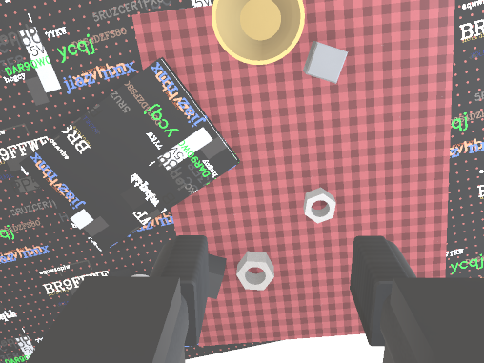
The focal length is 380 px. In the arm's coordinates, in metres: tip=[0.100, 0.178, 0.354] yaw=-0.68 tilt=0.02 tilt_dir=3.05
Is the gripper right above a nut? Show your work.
Nut: pixel (322, 212)
Where the gripper would land: (270, 95)
Offset right in the image: about 0.060 m
Offset up in the image: about -0.133 m
Image right, in the arm's axes = (cos(yaw), sin(yaw)) = (cos(-0.68), sin(-0.68)) = (0.778, -0.629)
Image up, in the arm's axes = (-sin(yaw), cos(yaw)) = (0.629, 0.778)
Move = offset right * image right + offset up * image up = 0.060 * (0.778, -0.629) + (-0.133) * (0.629, 0.778) = (-0.037, -0.141) m
Target = tip + move = (0.100, 0.178) + (-0.037, -0.141) = (0.063, 0.037) m
Distance to move = sqrt((-0.037)^2 + (-0.141)^2) = 0.146 m
Lined up (within 0.02 m)? 0.146 >= 0.02, so no
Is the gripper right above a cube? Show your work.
Cube: pixel (325, 62)
Where the gripper would land: (270, 95)
Offset right in the image: about 0.051 m
Offset up in the image: about 0.037 m
Image right, in the arm's axes = (cos(yaw), sin(yaw)) = (cos(-0.68), sin(-0.68)) = (0.778, -0.629)
Image up, in the arm's axes = (-sin(yaw), cos(yaw)) = (0.629, 0.778)
Move = offset right * image right + offset up * image up = 0.051 * (0.778, -0.629) + 0.037 * (0.629, 0.778) = (0.063, -0.003) m
Target = tip + move = (0.100, 0.178) + (0.063, -0.003) = (0.163, 0.175) m
Distance to move = sqrt(0.063^2 + (-0.003)^2) = 0.063 m
Lined up (within 0.02 m)? 0.063 >= 0.02, so no
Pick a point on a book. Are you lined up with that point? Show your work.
Book: pixel (131, 156)
Where the gripper would land: (270, 95)
Offset right in the image: about -0.151 m
Offset up in the image: about -0.067 m
Image right, in the arm's axes = (cos(yaw), sin(yaw)) = (cos(-0.68), sin(-0.68)) = (0.778, -0.629)
Image up, in the arm's axes = (-sin(yaw), cos(yaw)) = (0.629, 0.778)
Move = offset right * image right + offset up * image up = -0.151 * (0.778, -0.629) + (-0.067) * (0.629, 0.778) = (-0.160, 0.043) m
Target = tip + move = (0.100, 0.178) + (-0.160, 0.043) = (-0.060, 0.221) m
Distance to move = sqrt((-0.160)^2 + 0.043^2) = 0.166 m
Lined up (within 0.02 m)? 0.166 >= 0.02, so no
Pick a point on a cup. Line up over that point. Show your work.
Cup: pixel (258, 15)
Where the gripper would land: (270, 95)
Offset right in the image: about -0.013 m
Offset up in the image: about 0.080 m
Image right, in the arm's axes = (cos(yaw), sin(yaw)) = (cos(-0.68), sin(-0.68)) = (0.778, -0.629)
Image up, in the arm's axes = (-sin(yaw), cos(yaw)) = (0.629, 0.778)
Move = offset right * image right + offset up * image up = -0.013 * (0.778, -0.629) + 0.080 * (0.629, 0.778) = (0.040, 0.070) m
Target = tip + move = (0.100, 0.178) + (0.040, 0.070) = (0.140, 0.248) m
Distance to move = sqrt(0.040^2 + 0.070^2) = 0.081 m
Lined up to begin with (within 0.02 m)? 0.081 >= 0.02, so no
